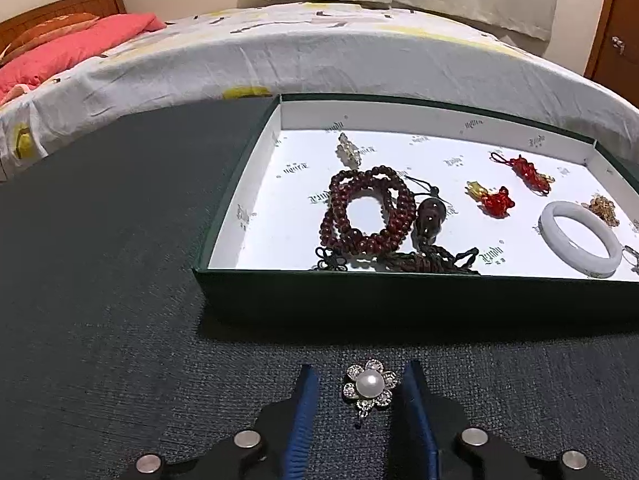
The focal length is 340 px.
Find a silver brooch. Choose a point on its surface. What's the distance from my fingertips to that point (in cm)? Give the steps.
Where the fingertips would meet: pixel (360, 378), depth ≈ 13.1 cm
Silver brooch: pixel (371, 385), depth ≈ 12.4 cm
Forward = object depth - fingertip depth = 12.4 - 13.1 = -0.7 cm
Right of the fingertips ≈ 0.4 cm
Down from the fingertips ≈ 0.1 cm
Straight-line distance = √(forward² + right² + down²) = √((-0.7)² + 0.4² + 0.1²) = 0.8 cm
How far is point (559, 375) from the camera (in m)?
0.136
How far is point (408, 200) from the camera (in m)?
0.189
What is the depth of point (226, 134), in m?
0.286
